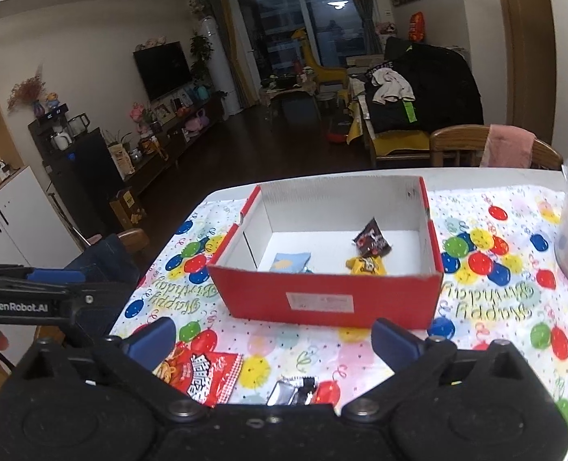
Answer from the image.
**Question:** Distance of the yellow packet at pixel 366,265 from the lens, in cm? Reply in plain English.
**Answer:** Seen from the camera, the yellow packet at pixel 366,265 lies at a depth of 42.7 cm.

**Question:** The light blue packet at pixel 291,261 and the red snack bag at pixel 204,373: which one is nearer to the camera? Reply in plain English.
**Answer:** For the light blue packet at pixel 291,261 versus the red snack bag at pixel 204,373, closer to the camera is the red snack bag.

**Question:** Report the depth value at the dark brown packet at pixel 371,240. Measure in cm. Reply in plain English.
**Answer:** The camera sees the dark brown packet at pixel 371,240 at a depth of 45.4 cm.

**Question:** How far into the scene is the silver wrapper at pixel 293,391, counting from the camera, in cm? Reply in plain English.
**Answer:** From the lens, the silver wrapper at pixel 293,391 is about 30.5 cm away.

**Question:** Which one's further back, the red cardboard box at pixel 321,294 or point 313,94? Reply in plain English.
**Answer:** Between the red cardboard box at pixel 321,294 and point 313,94, the more distant from the lens is point 313,94.

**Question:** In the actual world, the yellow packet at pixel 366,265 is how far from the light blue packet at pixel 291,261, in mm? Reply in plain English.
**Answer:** A string stretched from the yellow packet at pixel 366,265 to the light blue packet at pixel 291,261 would measure 132 mm.

